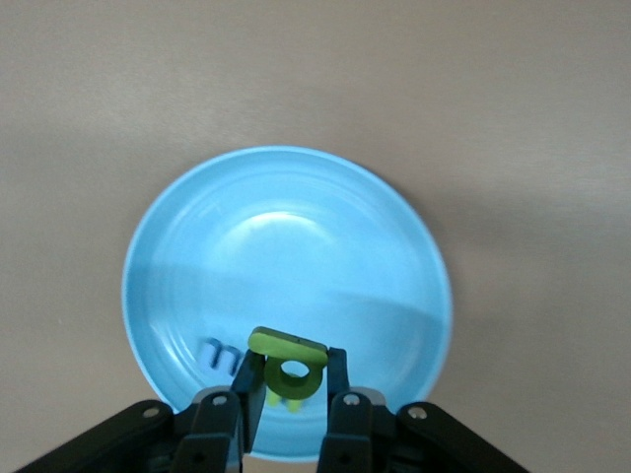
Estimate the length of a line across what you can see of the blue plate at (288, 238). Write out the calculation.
Actual size ≈ 19.3 cm
Opposite edges: (123, 278), (446, 277)
Size in pixels = √((446 - 123)² + (278 - 277)²) = 323 px
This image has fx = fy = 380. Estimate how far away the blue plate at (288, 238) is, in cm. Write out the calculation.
Depth = focal length · actual size / size in pixels = 380 · 19.3 / 323 = 22.7 cm
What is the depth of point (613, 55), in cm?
21.2
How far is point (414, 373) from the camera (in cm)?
23.5
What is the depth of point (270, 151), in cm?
21.3
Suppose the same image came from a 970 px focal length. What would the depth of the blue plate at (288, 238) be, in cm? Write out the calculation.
Depth = focal length · actual size / size in pixels = 970 · 19.3 / 323 = 58.0 cm
